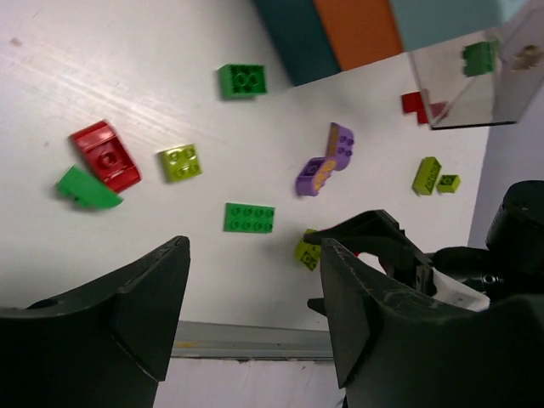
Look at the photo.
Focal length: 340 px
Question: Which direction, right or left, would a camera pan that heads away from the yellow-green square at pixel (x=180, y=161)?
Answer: Right

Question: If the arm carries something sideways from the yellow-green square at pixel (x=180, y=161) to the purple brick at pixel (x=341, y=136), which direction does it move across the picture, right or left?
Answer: Right

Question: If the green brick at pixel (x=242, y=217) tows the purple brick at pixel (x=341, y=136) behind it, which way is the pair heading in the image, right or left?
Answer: Left

